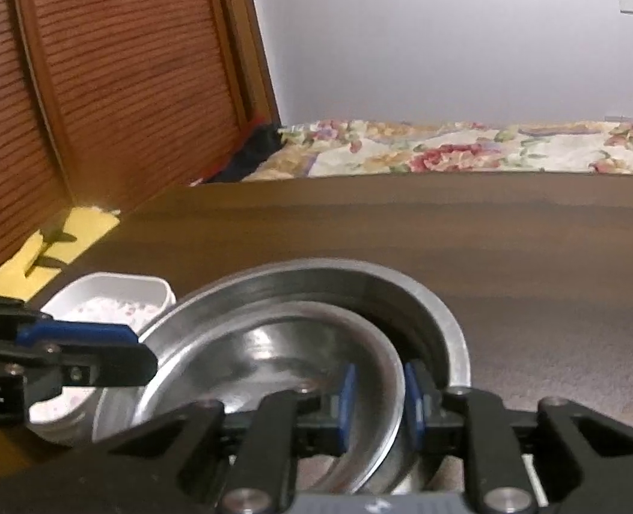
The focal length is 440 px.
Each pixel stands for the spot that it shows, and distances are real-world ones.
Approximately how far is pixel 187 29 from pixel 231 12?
0.192 metres

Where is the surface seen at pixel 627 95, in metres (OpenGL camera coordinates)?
(1.389, 0.760, -1.570)

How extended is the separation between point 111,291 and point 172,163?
3.068 feet

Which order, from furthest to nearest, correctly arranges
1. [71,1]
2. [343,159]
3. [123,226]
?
[343,159]
[71,1]
[123,226]

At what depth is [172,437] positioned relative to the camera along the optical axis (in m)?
0.085

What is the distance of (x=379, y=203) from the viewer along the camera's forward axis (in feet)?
1.365

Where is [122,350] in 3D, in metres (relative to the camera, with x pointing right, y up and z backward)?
(-0.078, -0.036, -0.163)

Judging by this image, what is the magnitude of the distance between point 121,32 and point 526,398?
1191mm

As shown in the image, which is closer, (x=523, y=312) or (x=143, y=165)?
(x=523, y=312)

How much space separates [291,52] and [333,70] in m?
0.265

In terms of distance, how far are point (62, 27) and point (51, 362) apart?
1024mm

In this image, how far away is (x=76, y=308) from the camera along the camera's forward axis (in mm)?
356

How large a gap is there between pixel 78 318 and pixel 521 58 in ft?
6.681

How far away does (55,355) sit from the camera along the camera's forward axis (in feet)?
0.453

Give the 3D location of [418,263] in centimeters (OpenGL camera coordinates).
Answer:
(7.3, -0.5, -31.5)

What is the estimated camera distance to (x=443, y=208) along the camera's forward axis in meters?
0.377

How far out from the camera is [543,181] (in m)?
0.377

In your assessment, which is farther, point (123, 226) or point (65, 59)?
point (65, 59)

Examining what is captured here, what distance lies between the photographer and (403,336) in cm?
17.6

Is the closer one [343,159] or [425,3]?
[343,159]

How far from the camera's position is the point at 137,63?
3.424 feet

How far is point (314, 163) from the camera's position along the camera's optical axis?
1.307m

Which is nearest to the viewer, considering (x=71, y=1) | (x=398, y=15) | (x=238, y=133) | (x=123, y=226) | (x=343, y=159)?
(x=123, y=226)
